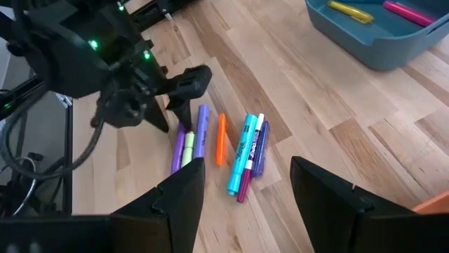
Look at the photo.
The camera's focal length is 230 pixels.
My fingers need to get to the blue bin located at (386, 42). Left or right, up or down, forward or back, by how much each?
To get to the blue bin: 18 centimetres right, 6 centimetres up and 19 centimetres forward.
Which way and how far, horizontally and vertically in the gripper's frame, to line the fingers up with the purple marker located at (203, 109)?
The alignment correction needed for the purple marker located at (203, 109) in gripper coordinates is 5 centimetres left and 5 centimetres down.
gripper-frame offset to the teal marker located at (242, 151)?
The TCP reaches the teal marker located at (242, 151) after a tool-frame translation of 1 centimetre right, 9 centimetres down and 20 centimetres forward.
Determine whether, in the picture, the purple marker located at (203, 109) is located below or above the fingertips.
The purple marker located at (203, 109) appears above the fingertips in the picture.
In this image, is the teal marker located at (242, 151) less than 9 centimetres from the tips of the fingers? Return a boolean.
False
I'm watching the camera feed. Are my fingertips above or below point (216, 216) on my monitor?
The fingertips appear above point (216, 216) in the shot.
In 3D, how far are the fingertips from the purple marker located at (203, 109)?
It's 29 centimetres.
